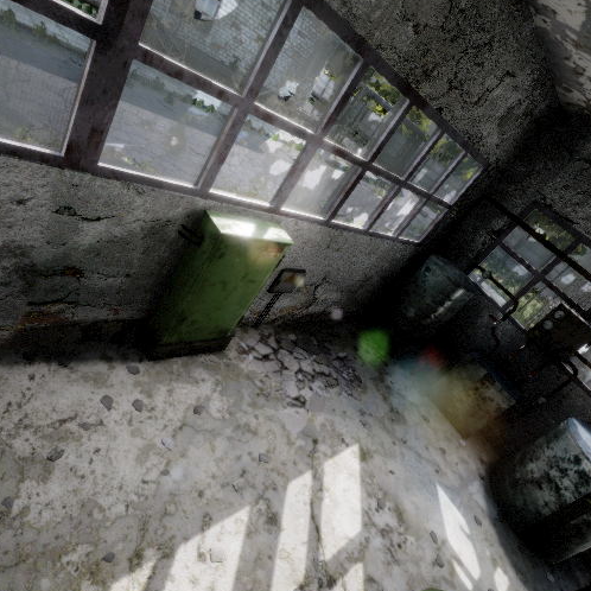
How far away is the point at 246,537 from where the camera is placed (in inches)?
185

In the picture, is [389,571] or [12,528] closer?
[12,528]

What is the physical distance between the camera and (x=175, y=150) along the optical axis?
42.2 feet

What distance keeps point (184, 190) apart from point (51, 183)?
4.43 feet

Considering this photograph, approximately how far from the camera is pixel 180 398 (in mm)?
5701

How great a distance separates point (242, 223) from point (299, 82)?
31554 millimetres

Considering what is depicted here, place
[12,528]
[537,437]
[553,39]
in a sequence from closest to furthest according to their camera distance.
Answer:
[12,528], [553,39], [537,437]

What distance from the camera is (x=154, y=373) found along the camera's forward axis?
19.0ft

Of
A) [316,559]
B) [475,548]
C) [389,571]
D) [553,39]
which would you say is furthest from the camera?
[475,548]

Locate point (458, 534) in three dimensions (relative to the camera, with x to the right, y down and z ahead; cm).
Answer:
(292, 426, 662)

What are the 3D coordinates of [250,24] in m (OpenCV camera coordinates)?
(-3.02, -18.84, 26.53)

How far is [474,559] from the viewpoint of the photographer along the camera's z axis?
6.38 m

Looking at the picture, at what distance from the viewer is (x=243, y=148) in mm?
17397

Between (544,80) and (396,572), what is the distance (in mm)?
9029

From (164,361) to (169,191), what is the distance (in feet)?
9.06

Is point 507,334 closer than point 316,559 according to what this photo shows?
No

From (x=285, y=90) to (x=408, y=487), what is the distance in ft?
106

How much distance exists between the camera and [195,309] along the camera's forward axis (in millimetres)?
5604

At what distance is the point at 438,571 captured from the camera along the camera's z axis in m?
5.82

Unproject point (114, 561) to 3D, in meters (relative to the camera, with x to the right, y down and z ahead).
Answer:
(-1.79, 2.64, 3.88)

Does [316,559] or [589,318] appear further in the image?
[589,318]

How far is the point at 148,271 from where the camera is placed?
5.23 metres

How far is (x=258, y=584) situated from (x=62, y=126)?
35.7 ft
